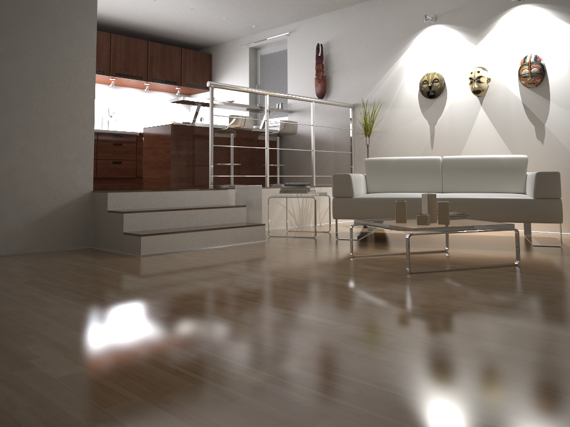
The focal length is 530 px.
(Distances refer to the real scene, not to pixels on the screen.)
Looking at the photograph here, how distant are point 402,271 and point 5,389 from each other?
2.19 metres

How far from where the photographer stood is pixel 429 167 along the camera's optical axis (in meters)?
4.92

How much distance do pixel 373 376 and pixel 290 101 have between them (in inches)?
248

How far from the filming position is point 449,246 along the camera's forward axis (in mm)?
4246

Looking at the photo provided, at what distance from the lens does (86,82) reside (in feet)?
13.6

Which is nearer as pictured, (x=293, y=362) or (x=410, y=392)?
(x=410, y=392)

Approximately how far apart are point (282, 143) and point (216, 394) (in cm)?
641

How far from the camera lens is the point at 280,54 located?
25.4ft

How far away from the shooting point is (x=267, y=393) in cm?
138

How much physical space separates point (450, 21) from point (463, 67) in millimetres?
554

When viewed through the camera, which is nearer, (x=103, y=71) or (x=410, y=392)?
(x=410, y=392)

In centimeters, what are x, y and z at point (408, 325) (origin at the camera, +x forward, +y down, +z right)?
(199, 40, 45)

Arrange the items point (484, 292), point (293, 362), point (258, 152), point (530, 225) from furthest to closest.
point (258, 152) > point (530, 225) > point (484, 292) > point (293, 362)

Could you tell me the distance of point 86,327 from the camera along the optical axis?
1980mm

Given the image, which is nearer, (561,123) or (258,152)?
(561,123)

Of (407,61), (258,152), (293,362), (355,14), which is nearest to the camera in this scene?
(293,362)

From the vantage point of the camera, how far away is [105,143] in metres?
7.42

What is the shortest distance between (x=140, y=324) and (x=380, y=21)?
5.41 metres

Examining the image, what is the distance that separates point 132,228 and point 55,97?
119cm

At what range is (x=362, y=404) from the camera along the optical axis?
1320mm

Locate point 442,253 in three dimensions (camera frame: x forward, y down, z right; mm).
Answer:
(3843, 274, 1118)

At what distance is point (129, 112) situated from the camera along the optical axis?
27.4 feet

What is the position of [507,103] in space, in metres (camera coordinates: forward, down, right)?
(5.34, -1.13, 2.28)
